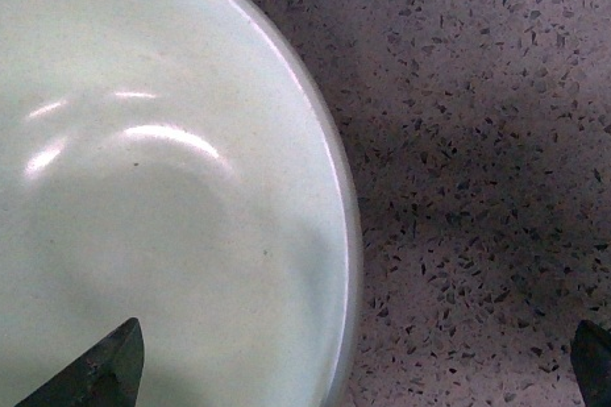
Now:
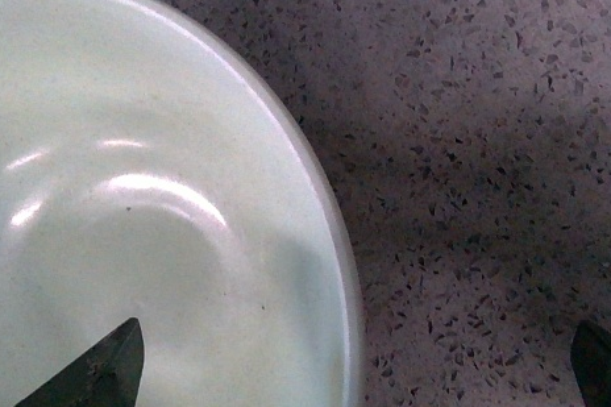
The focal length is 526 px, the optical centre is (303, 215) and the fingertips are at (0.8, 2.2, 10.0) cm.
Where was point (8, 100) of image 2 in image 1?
[22, 56]
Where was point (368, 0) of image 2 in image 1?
out of view
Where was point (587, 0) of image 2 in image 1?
out of view
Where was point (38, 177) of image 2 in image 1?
[49, 133]
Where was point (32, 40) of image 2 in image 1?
out of view
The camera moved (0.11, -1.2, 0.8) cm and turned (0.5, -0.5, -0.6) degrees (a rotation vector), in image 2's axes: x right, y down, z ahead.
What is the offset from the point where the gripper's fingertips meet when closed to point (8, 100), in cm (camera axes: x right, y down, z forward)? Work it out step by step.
Match in image 1: (22, 56)
Lens distortion: small
Corrected for the turn = (22, 56) rotated by (-0.5, 0.5, 0.6) degrees = (30, 59)
Disparity in y = 59 − 100 = -41 px
Pixels from centre = 59 − 215 = -156 px
Depth = (focal length × move down − pixels from centre × move ahead) / disparity = (526 × (-1.2) − (-156) × 0.8) / (-41) = (-631.2 − (-124.8)) / (-41) = -506.4 / (-41) = 12.4 cm
Right of the camera = (x − centre x) × depth / focal length = (8 − 303) × 12.4 / 526 = -7.0 cm
Down from the camera = (y − centre y) × depth / focal length = (100 − 215) × 12.4 / 526 = -2.7 cm
From the fingertips = (right, down, depth) − fingertips = (-7.0, -2.7, 12.4) − (0.8, 2.2, 10.0) = (-7.8, -4.9, 2.4) cm
Between the fingers? no
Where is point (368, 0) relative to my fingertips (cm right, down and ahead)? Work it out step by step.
Match in image 1: out of view, so can't triangulate
Depth ≈ 13.7 cm
Right of the camera = (x − centre x) × depth / focal length = (368 − 303) × 13.7 / 526 = 1.7 cm
Down from the camera = (y − centre y) × depth / focal length = (0 − 215) × 13.7 / 526 = -5.6 cm
From the fingertips = (right, down, depth) − fingertips = (1.7, -5.6, 13.7) − (0.8, 2.2, 10.0) = (0.9, -7.8, 3.7) cm
Between the fingers? no
